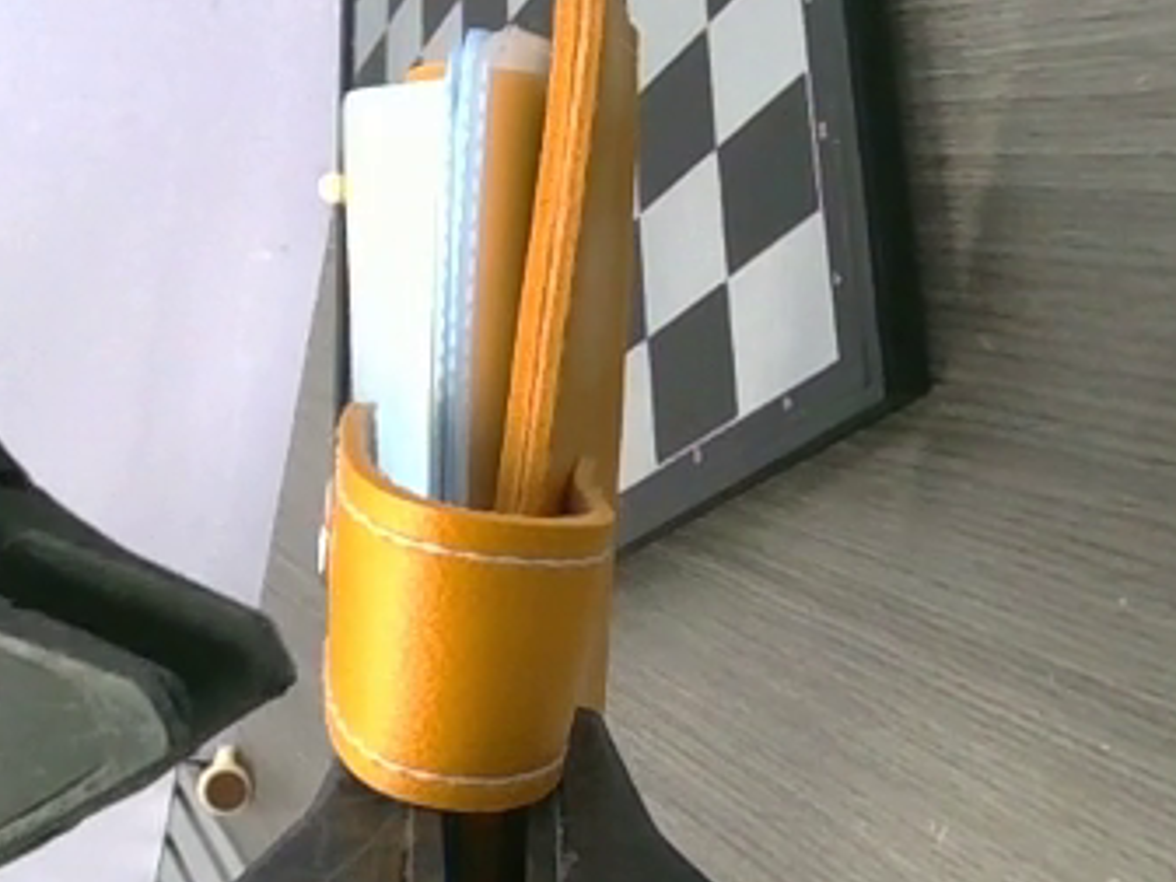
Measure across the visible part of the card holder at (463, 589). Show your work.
Actual size ≈ 2.1 cm
Opposite edges: (332, 602), (607, 628)
Size in pixels = √((607 − 332)² + (628 − 602)²) = 276 px
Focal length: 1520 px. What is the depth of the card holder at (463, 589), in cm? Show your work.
Distance = focal length × actual size ÷ size in pixels = 1520 × 2.1 ÷ 276 = 11.6 cm
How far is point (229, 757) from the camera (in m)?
0.735
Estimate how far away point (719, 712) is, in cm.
37.4
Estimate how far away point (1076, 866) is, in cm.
27.0
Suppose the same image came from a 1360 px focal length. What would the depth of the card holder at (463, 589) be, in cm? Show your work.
Distance = focal length × actual size ÷ size in pixels = 1360 × 2.1 ÷ 276 = 10.3 cm
